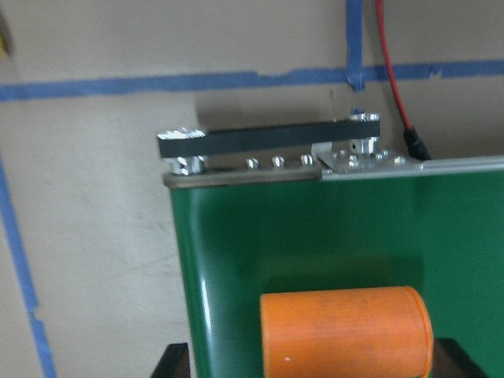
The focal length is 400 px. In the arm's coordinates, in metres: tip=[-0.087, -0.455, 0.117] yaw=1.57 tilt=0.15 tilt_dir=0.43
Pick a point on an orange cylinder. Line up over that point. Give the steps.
Orange cylinder: at (355, 334)
Where the gripper would land: (295, 298)
Gap right in the picture ≈ 0.028 m
Gap up in the picture ≈ -0.014 m
Picture right, in the arm's axes = (cos(yaw), sin(yaw)) = (cos(1.57), sin(1.57)) = (0.001, 1.000)
Picture up, in the arm's axes = (-sin(yaw), cos(yaw)) = (-1.000, 0.001)
Move = gap right · picture right + gap up · picture up = 0.028 · (0.001, 1.000) + (-0.014) · (-1.000, 0.001) = (0.014, 0.028) m
Goal = tip + move = (-0.087, -0.455) + (0.014, 0.028) = (-0.073, -0.427) m
Distance to move = √(0.014² + 0.028²) = 0.031 m
Lined up to begin with (within 0.02 m)? 0.031 ≥ 0.02, so no
